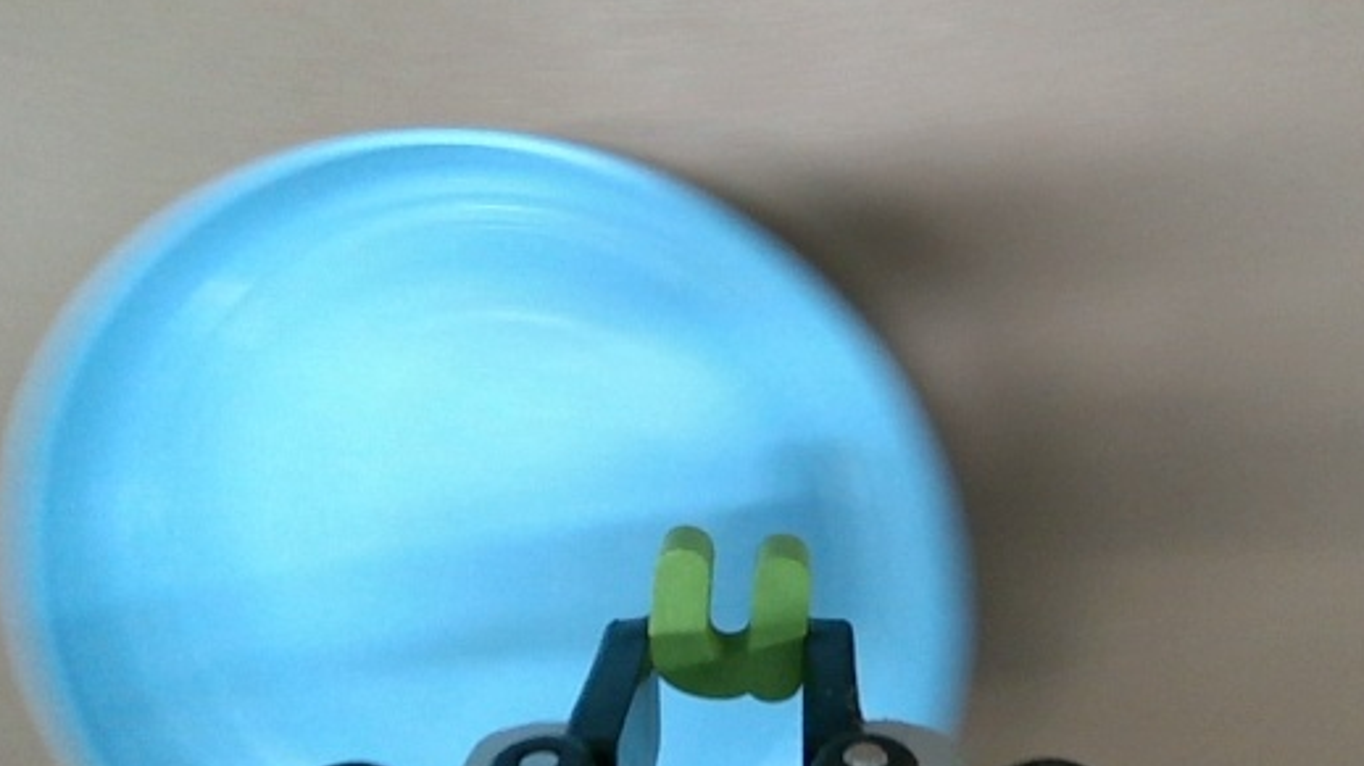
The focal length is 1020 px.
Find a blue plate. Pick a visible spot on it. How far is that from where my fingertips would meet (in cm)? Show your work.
Where the fingertips would meet: at (726, 678), depth ~ 16.4 cm
Blue plate: at (369, 433), depth ~ 22.5 cm
Forward = object depth - fingertip depth = 22.5 - 16.4 = 6.1 cm
Right of the fingertips ~ -8.3 cm
Down from the fingertips ~ -3.1 cm
Distance = sqrt(forward**2 + right**2 + down**2) = sqrt(6.1**2 + (-8.3)**2 + (-3.1)**2) = 10.8 cm
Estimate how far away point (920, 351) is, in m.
0.218
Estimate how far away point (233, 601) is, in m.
0.235
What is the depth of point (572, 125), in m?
0.215
